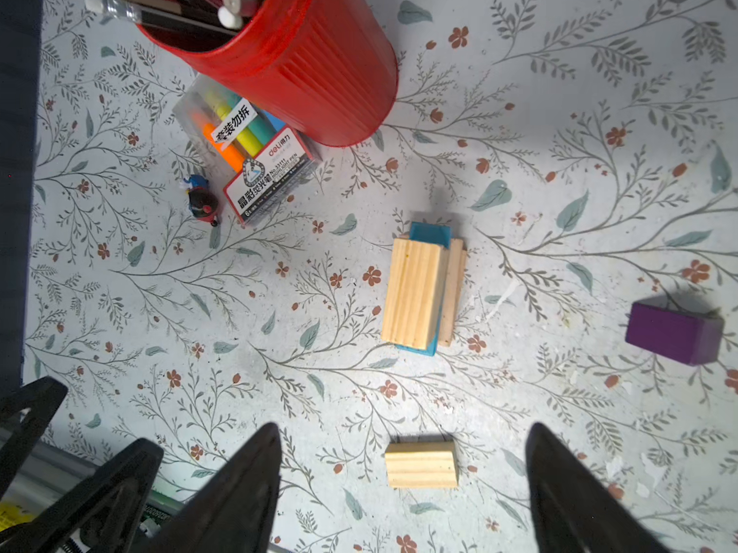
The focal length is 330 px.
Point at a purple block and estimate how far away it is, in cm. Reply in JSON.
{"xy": [682, 337], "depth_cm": 21.5}
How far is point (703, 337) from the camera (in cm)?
21.0
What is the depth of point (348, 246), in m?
0.301
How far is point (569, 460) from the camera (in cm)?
7.6
